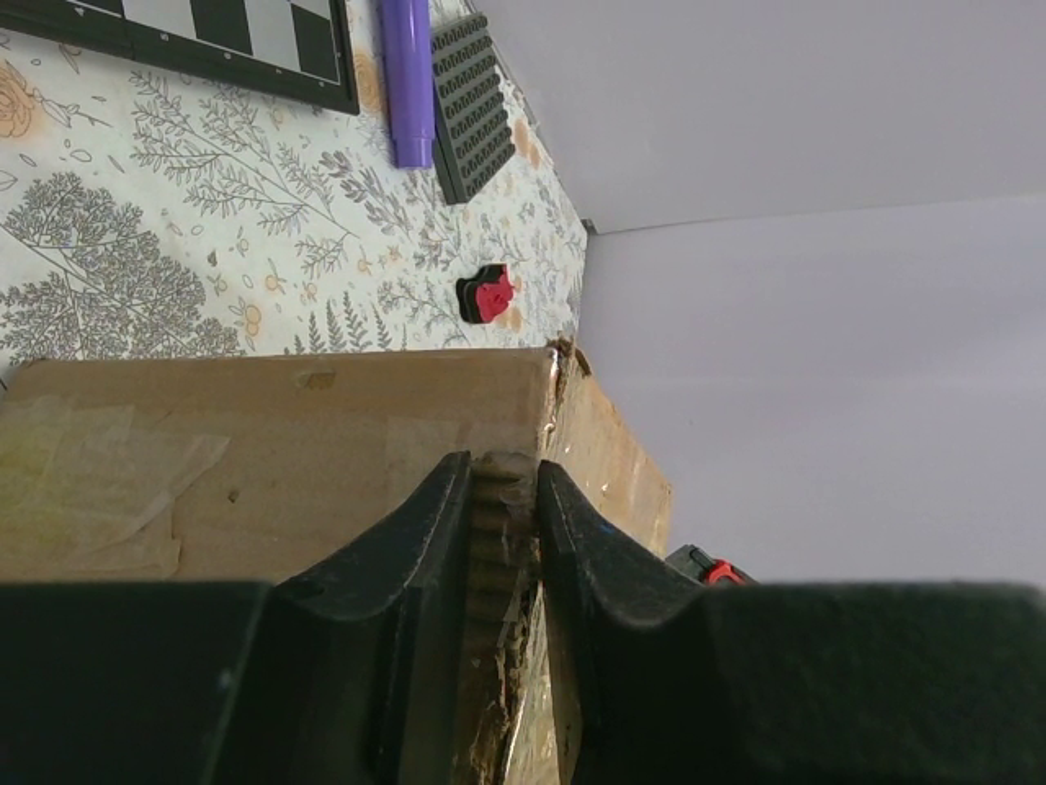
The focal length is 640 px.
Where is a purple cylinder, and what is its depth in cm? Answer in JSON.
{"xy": [404, 48], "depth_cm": 44.3}
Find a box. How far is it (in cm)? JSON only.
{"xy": [296, 450], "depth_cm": 16.5}
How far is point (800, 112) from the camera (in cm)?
70.3
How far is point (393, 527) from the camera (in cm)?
10.1
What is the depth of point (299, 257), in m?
0.383
